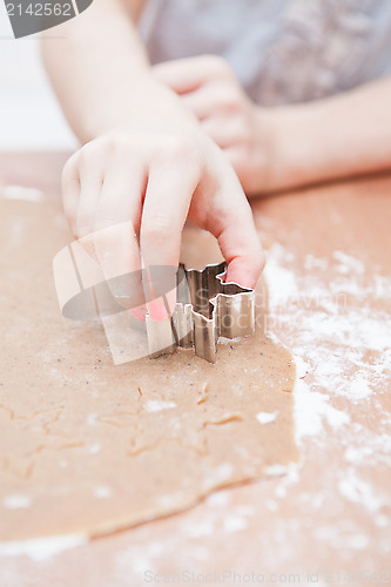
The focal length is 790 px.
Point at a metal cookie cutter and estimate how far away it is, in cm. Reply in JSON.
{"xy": [203, 314], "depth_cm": 37.3}
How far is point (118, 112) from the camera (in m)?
0.40
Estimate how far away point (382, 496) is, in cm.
29.3
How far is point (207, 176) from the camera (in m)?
0.35
